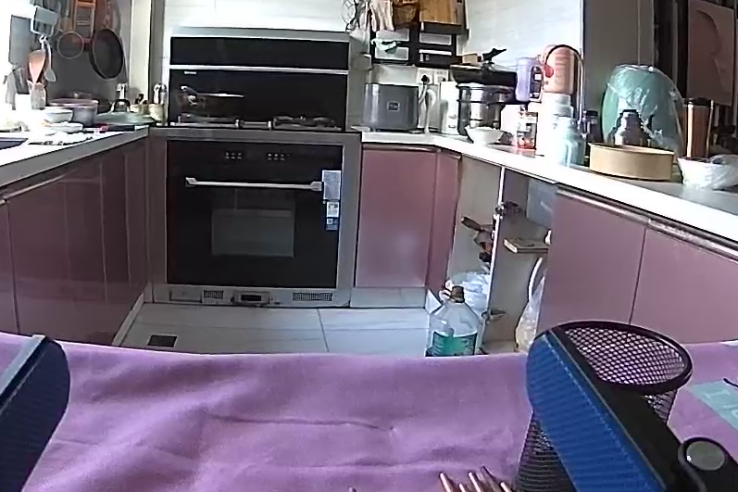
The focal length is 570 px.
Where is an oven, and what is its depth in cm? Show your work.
Location: (258, 223)
Edge pixels: (163, 213), (357, 220)
Size in the image = sqrt((357 - 163)^2 + (220 - 213)^2) = 194 px
True size ≈ 82.7 cm
Distance from the camera = focal length * true size / size in the image = 570 * 82.7 / 194 = 243.0 cm
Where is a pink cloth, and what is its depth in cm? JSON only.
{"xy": [223, 466], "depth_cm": 29.9}
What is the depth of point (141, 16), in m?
2.734
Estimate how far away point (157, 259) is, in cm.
240.5
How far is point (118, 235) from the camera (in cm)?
192.2
